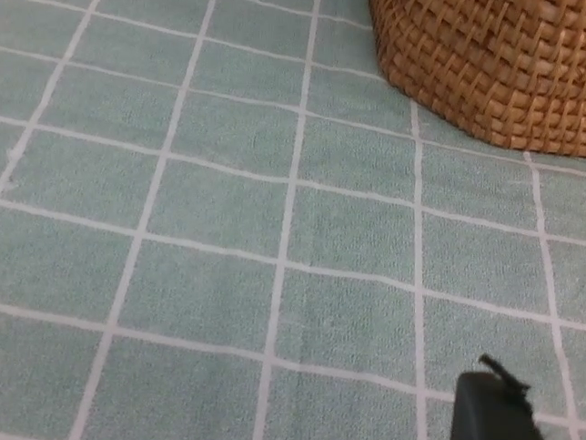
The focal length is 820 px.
Q1. Let me know the depth of the spot at pixel (410,110). No need to be exact.
A1. 35 cm

Q2. distance from camera to the spot at pixel (263,145)? No need to be exact.
A2. 31 cm

Q3. Tell me the distance from the camera to the spot at pixel (88,186). No need to be exact.
A3. 28 cm

Q4. In terms of depth, which comes first from the camera: the spot at pixel (565,114) or the spot at pixel (293,393)?
A4. The spot at pixel (293,393)

